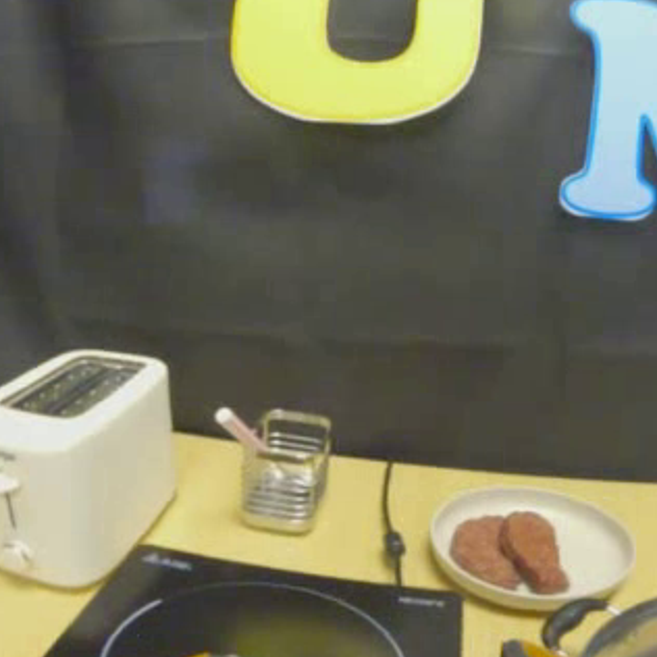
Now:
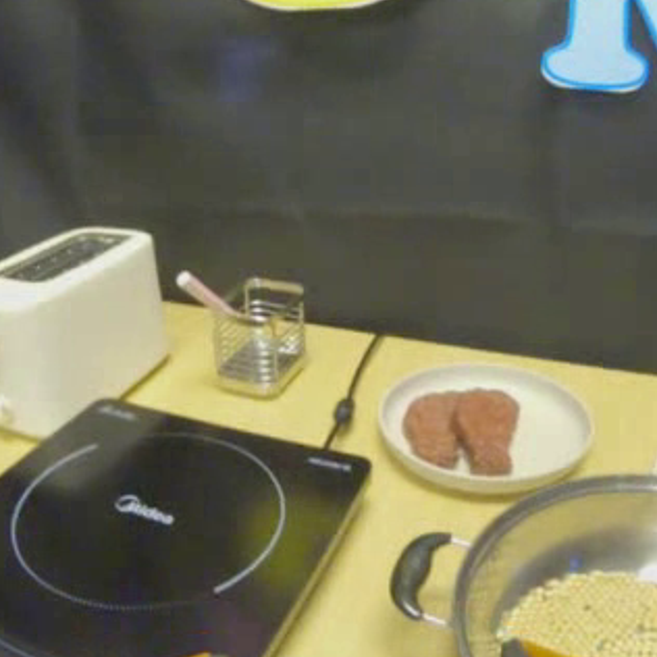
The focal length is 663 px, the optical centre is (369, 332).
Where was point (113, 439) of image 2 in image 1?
[177, 591]
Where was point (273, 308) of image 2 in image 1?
[298, 441]
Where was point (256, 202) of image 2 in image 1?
[256, 322]
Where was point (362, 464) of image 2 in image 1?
[452, 599]
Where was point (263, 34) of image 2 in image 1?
[274, 141]
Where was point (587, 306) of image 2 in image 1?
[589, 422]
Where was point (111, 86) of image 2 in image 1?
[96, 186]
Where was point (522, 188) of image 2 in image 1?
[534, 311]
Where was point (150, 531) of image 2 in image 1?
out of view
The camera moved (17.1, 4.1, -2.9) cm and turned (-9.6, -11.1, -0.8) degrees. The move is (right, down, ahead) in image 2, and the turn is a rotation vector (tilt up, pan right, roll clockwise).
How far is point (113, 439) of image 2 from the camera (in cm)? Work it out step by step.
Match in image 1: (177, 591)
Lens distortion: too large to triangulate
Depth ≈ 56.4 cm
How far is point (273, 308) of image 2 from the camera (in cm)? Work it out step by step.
Match in image 1: (298, 441)
Lens distortion: too large to triangulate
Depth ≈ 79.5 cm
